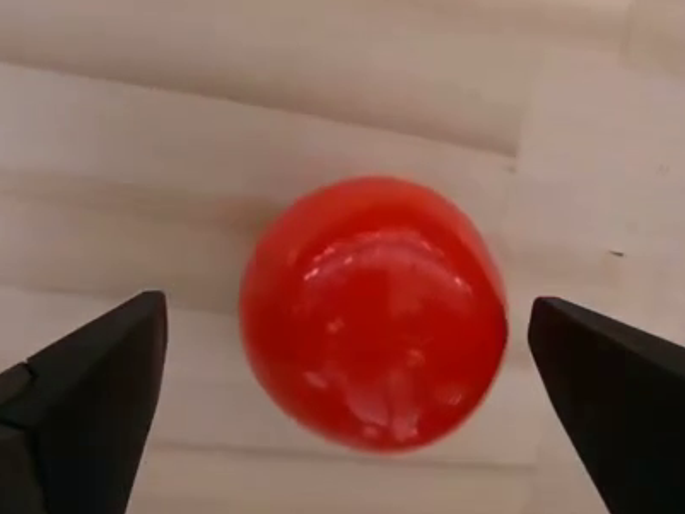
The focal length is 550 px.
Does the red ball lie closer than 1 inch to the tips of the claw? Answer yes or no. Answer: Yes
